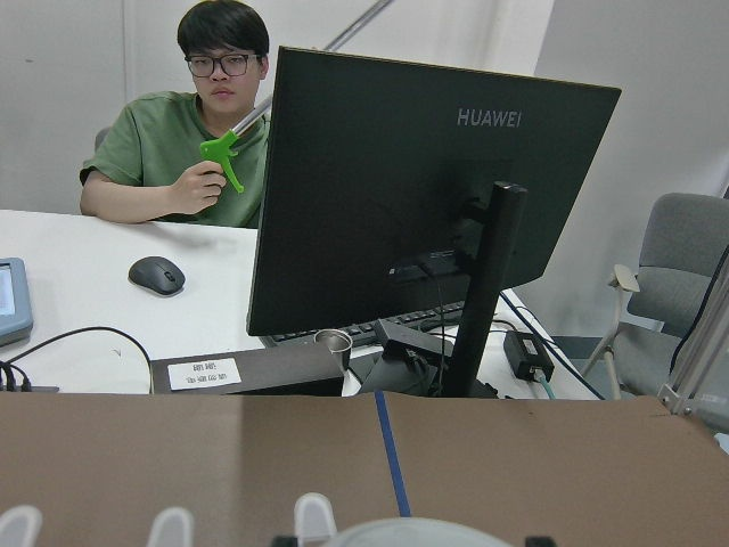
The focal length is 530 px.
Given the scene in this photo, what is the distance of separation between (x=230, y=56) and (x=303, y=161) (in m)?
0.684

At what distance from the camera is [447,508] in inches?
18.53

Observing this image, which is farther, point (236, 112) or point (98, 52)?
point (98, 52)

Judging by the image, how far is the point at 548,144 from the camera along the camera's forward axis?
2.292 ft

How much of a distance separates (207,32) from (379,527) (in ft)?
3.531

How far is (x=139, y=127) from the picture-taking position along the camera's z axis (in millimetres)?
1189

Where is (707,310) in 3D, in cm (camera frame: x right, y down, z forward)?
(38.6, 4.4, 59.3)

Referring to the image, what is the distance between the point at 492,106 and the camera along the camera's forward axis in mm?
610

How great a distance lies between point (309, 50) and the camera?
468 mm

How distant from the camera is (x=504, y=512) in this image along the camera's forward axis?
478 mm

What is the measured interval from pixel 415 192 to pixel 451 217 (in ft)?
0.248

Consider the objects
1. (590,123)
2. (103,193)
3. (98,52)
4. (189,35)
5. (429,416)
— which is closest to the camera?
(429,416)

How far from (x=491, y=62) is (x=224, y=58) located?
124.7 centimetres

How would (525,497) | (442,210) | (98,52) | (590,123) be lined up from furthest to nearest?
(98,52) → (590,123) → (442,210) → (525,497)

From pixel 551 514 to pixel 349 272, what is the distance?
32.4 cm

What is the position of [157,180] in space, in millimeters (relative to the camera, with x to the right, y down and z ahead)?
(-484, -212, 1224)

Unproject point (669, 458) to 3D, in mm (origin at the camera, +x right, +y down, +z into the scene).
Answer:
(332, 205, 575)

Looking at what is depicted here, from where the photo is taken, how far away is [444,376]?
2.291 ft

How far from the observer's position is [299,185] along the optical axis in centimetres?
52.8

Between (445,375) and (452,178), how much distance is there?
0.847 ft

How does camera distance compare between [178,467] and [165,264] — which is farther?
[165,264]

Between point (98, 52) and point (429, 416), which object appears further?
point (98, 52)

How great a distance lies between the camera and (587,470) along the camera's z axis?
0.542 meters
